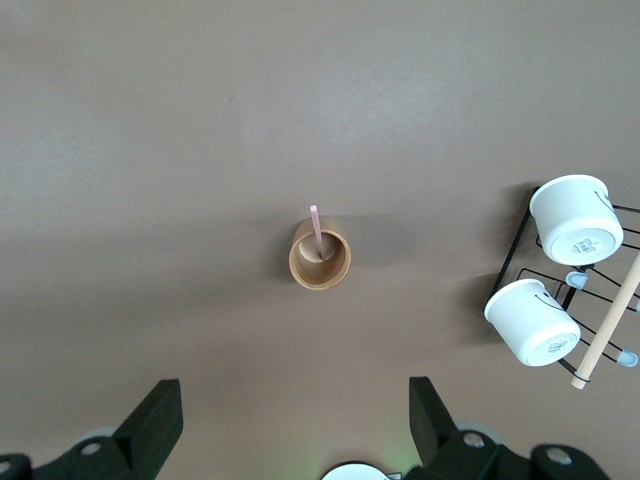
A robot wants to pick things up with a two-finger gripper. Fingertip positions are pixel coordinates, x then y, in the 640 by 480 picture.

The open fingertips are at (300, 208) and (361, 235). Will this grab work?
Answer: No

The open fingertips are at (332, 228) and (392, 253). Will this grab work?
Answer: No

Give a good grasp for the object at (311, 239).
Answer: [[286, 252], [351, 249]]

